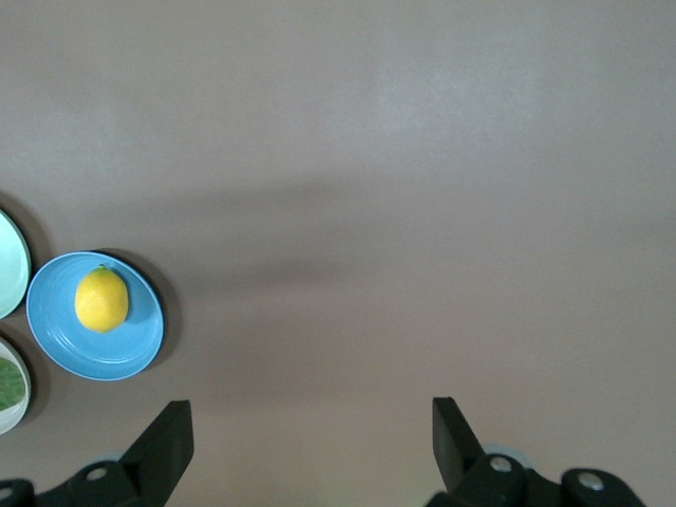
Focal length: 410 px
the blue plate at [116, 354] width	198 millimetres
